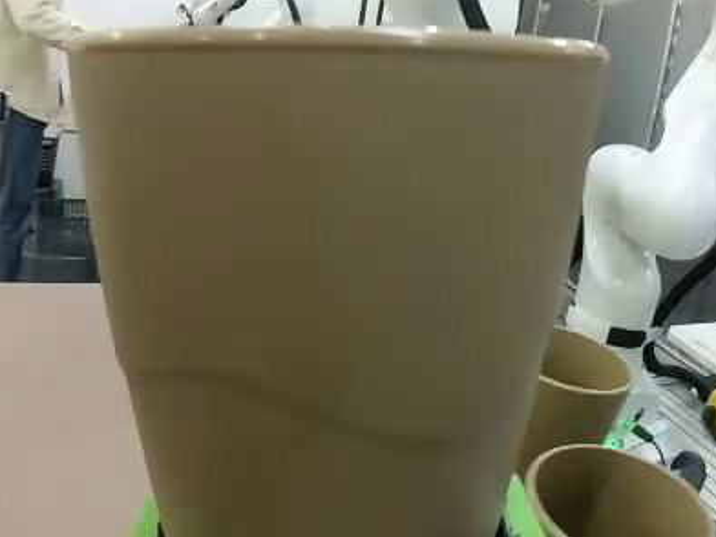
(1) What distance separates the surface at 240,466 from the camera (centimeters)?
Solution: Roughly 8.4 centimeters.
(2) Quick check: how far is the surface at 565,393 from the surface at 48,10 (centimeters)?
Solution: Roughly 194.1 centimeters.
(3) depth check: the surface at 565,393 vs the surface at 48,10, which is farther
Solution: The surface at 48,10.
